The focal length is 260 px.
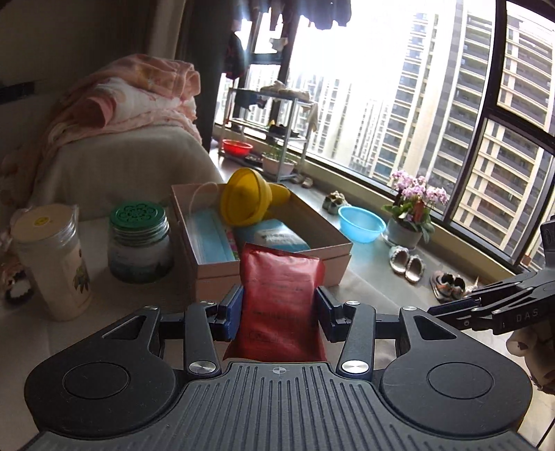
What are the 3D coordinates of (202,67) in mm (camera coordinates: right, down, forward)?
(-278, -593, 795)

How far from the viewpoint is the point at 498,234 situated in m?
1.474

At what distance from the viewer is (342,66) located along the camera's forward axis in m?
2.001

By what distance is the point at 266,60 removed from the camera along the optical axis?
2.483 m

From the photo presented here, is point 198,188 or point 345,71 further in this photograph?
point 345,71

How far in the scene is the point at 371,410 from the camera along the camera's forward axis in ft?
0.147

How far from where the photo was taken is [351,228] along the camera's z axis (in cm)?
158.3

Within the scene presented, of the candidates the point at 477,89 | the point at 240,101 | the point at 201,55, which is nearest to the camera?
the point at 201,55

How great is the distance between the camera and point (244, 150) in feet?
8.499

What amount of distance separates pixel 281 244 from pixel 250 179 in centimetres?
11.1

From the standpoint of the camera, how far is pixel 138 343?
6.5cm

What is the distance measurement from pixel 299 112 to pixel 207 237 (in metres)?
2.178

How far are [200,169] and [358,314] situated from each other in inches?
15.50

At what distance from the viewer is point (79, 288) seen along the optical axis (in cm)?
20.1

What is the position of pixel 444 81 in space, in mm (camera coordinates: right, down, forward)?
(1317, -1165, 1494)

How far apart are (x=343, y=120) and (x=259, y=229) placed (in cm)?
217.6

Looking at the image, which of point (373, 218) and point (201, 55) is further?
point (373, 218)

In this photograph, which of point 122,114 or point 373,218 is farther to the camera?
point 373,218

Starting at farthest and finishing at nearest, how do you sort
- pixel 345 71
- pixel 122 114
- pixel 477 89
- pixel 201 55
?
pixel 345 71 > pixel 477 89 > pixel 201 55 > pixel 122 114

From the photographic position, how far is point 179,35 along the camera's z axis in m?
0.601

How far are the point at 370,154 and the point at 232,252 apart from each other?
2.131 metres

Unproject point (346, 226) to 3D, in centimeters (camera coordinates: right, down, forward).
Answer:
(43.2, -1.7, 161.0)

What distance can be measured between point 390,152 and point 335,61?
100.2 centimetres
